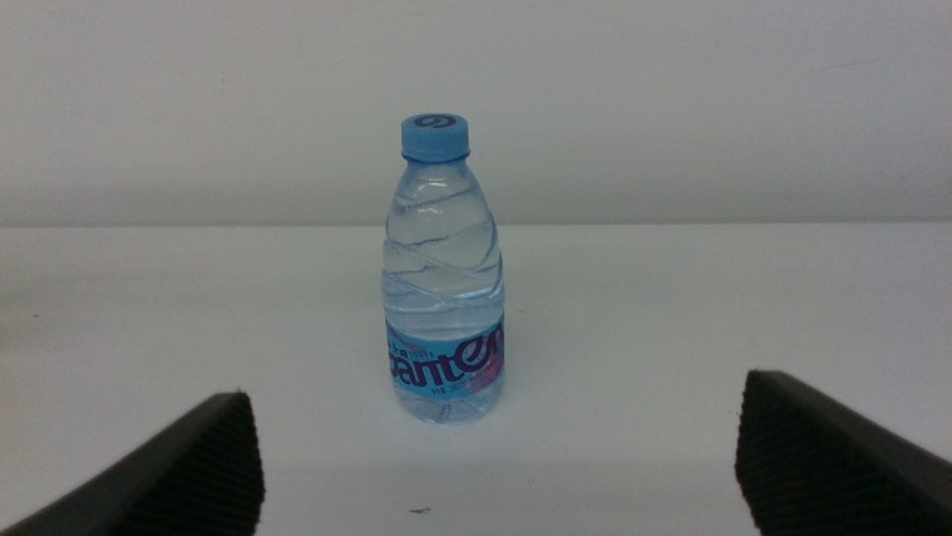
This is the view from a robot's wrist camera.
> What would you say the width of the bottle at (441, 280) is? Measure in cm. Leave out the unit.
5.8
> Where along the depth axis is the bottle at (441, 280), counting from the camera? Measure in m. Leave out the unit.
0.315
